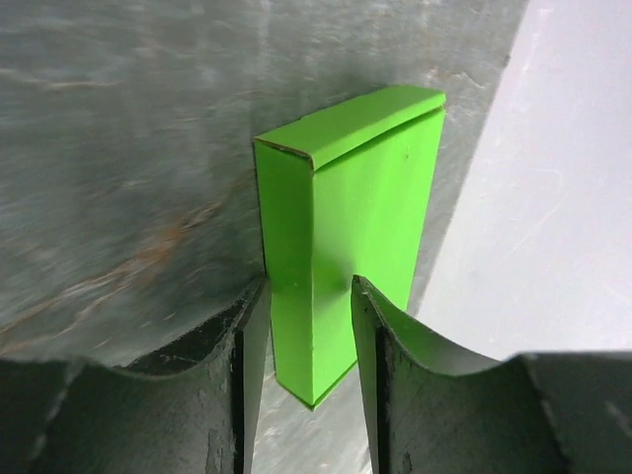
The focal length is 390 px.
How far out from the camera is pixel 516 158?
1.017ft

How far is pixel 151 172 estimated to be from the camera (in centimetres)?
9.6

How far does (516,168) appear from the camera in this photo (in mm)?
312

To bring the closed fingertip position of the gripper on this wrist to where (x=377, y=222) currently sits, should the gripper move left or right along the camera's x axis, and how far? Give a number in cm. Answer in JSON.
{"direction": "right", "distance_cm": 2.9}

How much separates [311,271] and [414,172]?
0.07m

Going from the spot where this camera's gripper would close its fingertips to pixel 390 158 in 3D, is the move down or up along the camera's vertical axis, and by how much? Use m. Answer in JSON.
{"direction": "up", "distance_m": 0.048}

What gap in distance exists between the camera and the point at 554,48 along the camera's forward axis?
0.28 m

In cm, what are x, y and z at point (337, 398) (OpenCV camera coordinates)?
(1.7, 11.6, 27.9)

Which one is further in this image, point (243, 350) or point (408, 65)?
point (408, 65)

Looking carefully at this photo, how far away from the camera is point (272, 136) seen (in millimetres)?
117

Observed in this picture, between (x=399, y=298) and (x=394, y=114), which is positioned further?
(x=399, y=298)

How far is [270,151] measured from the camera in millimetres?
115

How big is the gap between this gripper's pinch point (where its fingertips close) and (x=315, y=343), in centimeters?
2.5

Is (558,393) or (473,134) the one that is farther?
(473,134)

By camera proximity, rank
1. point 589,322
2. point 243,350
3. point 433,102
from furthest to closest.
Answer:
1. point 589,322
2. point 433,102
3. point 243,350

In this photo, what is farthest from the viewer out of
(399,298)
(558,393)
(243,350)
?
(399,298)

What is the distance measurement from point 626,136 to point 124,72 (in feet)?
1.05

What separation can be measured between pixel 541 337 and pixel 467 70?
23.5 centimetres

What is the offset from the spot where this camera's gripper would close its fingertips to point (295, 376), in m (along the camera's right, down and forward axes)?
(-0.006, 0.045, 0.025)

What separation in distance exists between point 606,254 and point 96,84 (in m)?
0.34

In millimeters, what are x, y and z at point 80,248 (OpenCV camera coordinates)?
(-54, 2, 89)

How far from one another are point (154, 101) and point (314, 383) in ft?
0.42

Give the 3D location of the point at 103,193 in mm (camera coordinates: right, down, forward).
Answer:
(-49, -10, 88)

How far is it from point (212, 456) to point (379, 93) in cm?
13.9

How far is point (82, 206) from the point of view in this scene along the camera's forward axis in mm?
86

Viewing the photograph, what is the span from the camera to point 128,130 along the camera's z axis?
0.09 metres

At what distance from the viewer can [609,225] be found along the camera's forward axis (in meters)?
0.28
